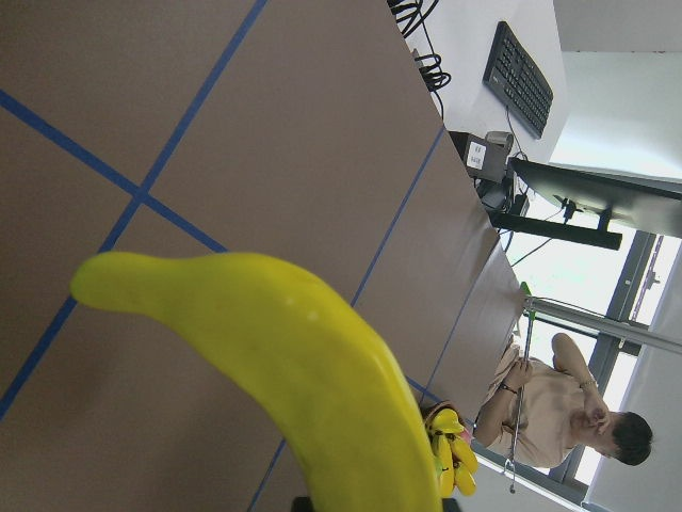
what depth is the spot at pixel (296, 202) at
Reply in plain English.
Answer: 62.3 centimeters.
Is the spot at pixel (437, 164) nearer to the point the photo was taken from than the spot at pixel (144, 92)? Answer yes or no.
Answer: No
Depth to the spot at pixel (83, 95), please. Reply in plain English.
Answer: Close to 40.2 centimeters.
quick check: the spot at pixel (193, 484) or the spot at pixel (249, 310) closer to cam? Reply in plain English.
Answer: The nearer one is the spot at pixel (249, 310).
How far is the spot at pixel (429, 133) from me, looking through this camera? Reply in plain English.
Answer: Close to 82.5 centimeters.
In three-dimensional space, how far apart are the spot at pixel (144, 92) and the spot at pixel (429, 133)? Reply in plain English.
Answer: approx 50.7 centimeters
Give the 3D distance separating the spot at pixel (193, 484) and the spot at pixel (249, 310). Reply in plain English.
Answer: About 52.6 centimeters apart.
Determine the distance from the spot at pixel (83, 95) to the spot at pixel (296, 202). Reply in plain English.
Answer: Somewhere around 27.6 centimeters.
